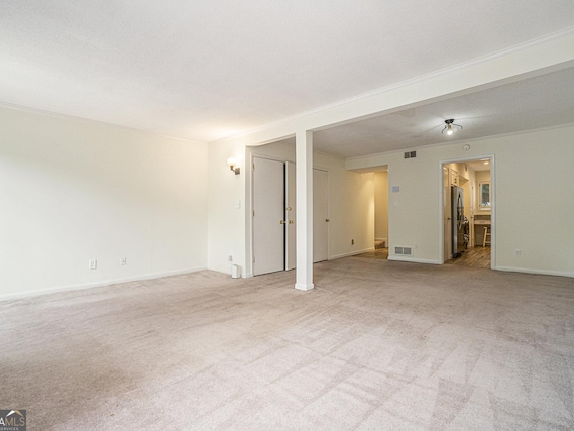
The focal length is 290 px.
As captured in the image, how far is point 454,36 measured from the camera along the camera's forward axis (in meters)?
2.41

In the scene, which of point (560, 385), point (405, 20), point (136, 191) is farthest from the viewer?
point (136, 191)

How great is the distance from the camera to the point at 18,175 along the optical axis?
3.81 metres

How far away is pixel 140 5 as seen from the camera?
200 cm

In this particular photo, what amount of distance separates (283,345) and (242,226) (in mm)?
3029

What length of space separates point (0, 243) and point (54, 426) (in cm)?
340

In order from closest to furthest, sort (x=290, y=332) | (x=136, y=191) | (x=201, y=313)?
(x=290, y=332), (x=201, y=313), (x=136, y=191)

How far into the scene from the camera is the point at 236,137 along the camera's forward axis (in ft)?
17.5

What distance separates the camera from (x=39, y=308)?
3.45 metres

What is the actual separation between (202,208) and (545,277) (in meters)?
6.33

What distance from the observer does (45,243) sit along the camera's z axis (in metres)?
4.02

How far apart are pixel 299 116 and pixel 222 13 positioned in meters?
2.30

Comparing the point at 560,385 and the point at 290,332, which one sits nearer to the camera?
the point at 560,385

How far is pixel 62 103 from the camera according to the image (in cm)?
375

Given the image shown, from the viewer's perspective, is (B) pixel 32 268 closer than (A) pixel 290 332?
No

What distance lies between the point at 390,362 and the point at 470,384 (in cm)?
50

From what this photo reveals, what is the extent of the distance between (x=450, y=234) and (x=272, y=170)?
4594mm

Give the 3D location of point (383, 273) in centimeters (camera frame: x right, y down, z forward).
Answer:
(184, 109, 549)

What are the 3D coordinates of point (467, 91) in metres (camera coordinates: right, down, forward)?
(1.82, -1.25, 2.93)

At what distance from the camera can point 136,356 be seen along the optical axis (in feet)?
7.39

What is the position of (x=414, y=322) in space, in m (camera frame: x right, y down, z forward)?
(1.29, 1.09, 2.95)

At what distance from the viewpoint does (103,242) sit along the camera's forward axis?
4.55m
